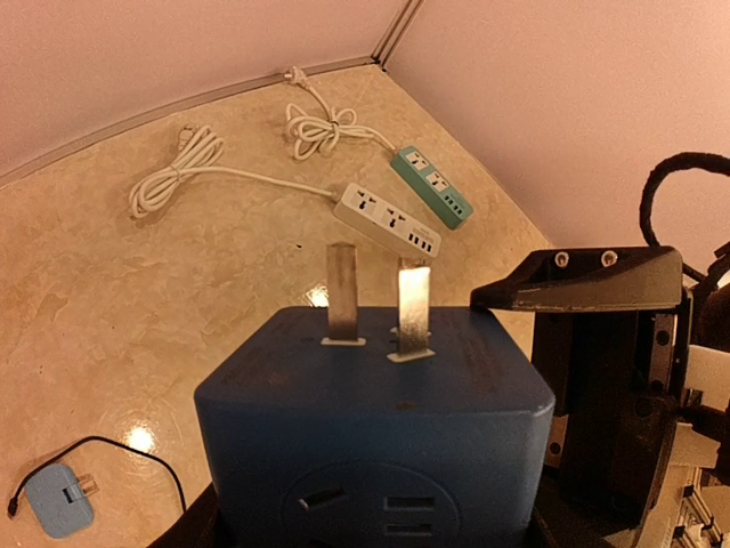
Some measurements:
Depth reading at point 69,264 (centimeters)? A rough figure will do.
37cm.
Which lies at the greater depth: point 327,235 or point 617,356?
Point 327,235.
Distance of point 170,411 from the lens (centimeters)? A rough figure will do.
36cm.
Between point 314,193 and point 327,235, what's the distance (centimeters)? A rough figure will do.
7cm.
